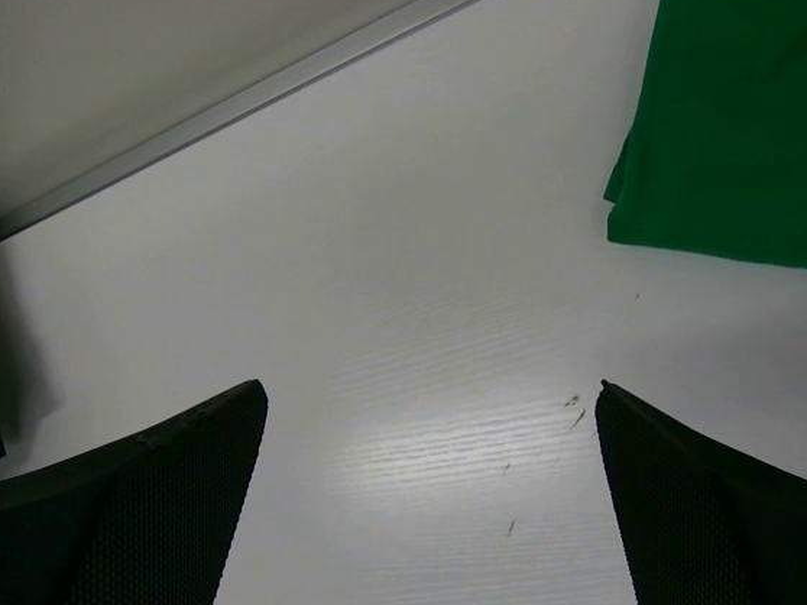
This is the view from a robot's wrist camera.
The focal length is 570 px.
Question: Side of the green shirt near [771, 110] with respect to the end effector: left or right? Reply in plain English.
Answer: From what I can see, right.

Question: What forward distance along the approach axis separates the fingertips from the green shirt near [771, 110]? Use mm. Roughly is fine. Reply in plain English.
Answer: 199 mm more.

